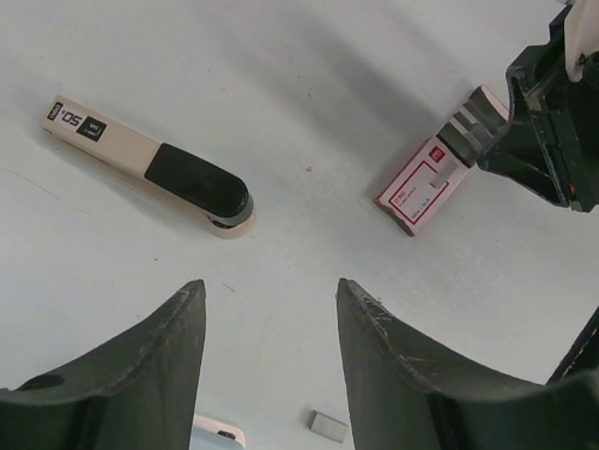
Input: How far is the spot at pixel (237,381) from where the picture was taken?
(A) 6.2 centimeters
(B) 18.8 centimeters
(C) 10.8 centimeters
(D) 32.7 centimeters
Output: D
Input: Give me the depth of the spot at pixel (351,159).
(A) 35.6 centimeters
(B) 18.4 centimeters
(C) 68.8 centimeters
Output: A
Input: Say which is more distant from the camera: the spot at pixel (188,330) or the spot at pixel (120,222).
(A) the spot at pixel (120,222)
(B) the spot at pixel (188,330)
Output: A
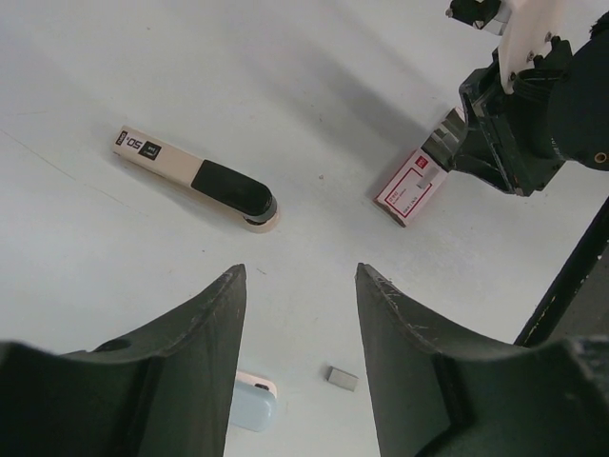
Input: How far is the spot at pixel (272,201) from where the picture was taken?
(A) 30.3 centimeters
(B) 146.0 centimeters
(C) 86.4 centimeters
(D) 51.1 centimeters
Output: A
Input: Give me the depth of the spot at pixel (159,158).
(A) 65.8 centimeters
(B) 30.5 centimeters
Output: B
Input: Say which is more distant from the camera: the spot at pixel (241,184) or the spot at pixel (369,184).
(A) the spot at pixel (369,184)
(B) the spot at pixel (241,184)
Output: A
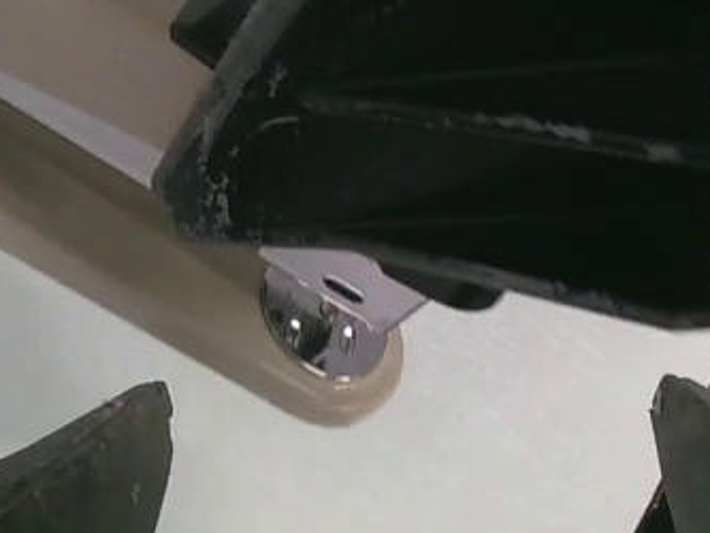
Input: How far is the spot at pixel (386,1) from where the picture was taken?
(A) 45.1 centimeters
(B) 14.9 centimeters
(C) 26.0 centimeters
(D) 8.6 centimeters
Output: D
Input: Give me the depth of the spot at pixel (103,47).
(A) 23.2 centimeters
(B) 11.1 centimeters
Output: B
Input: Say which is more distant from the camera: the spot at pixel (318,357) or the spot at pixel (380,30).
(A) the spot at pixel (318,357)
(B) the spot at pixel (380,30)
Output: A
